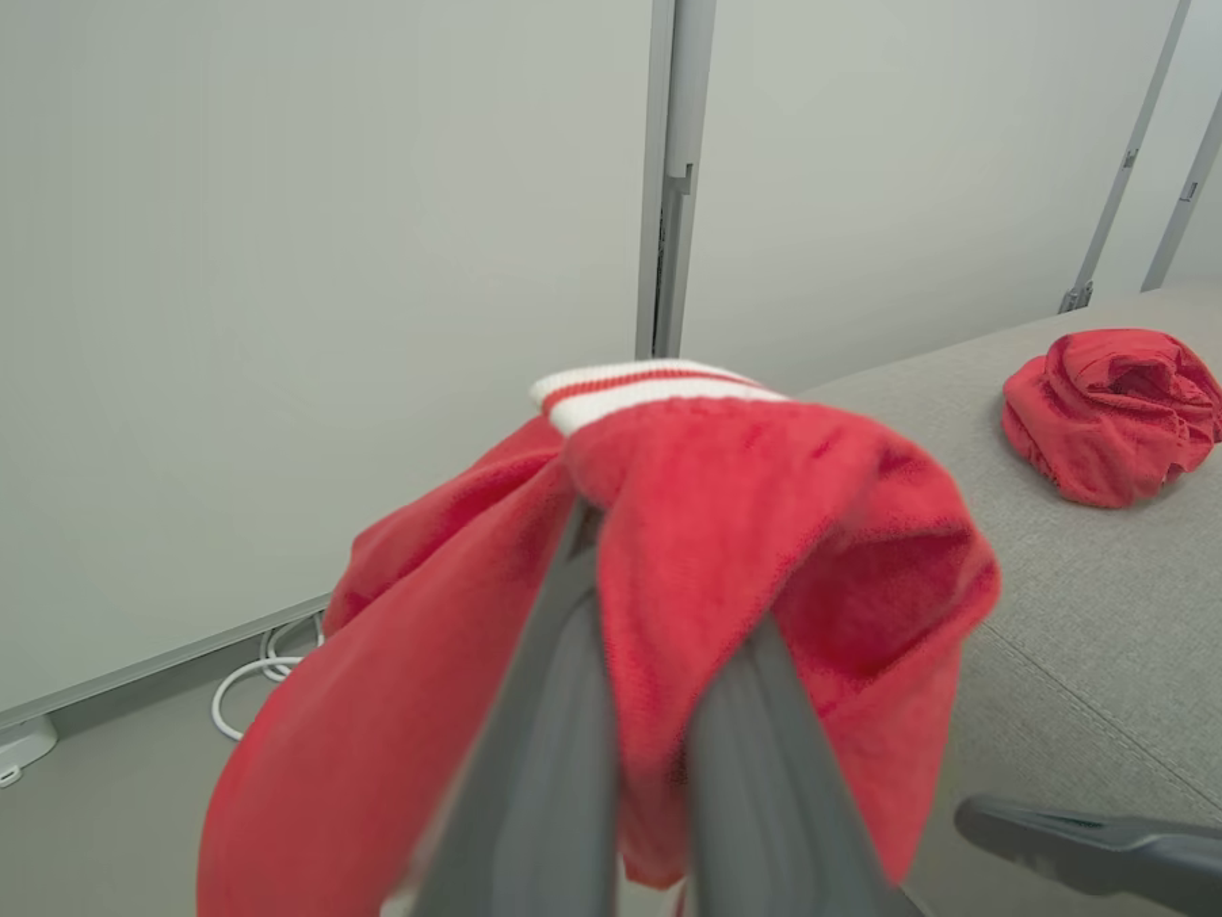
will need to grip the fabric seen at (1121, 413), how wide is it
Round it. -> About 14 cm
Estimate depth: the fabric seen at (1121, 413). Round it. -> About 44 cm
